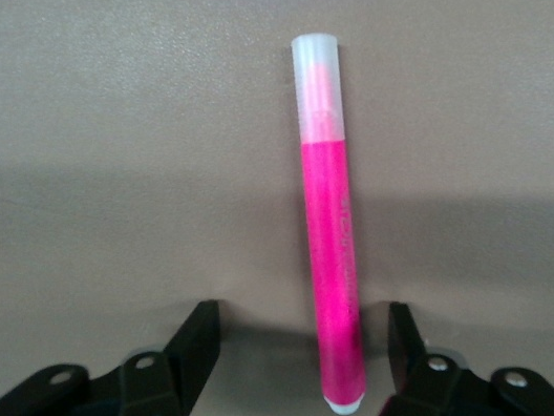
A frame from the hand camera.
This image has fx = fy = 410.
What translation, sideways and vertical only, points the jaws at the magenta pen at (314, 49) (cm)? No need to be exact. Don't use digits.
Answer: Right by zero centimetres, up by ten centimetres
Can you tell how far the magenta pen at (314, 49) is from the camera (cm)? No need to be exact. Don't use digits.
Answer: Thirteen centimetres
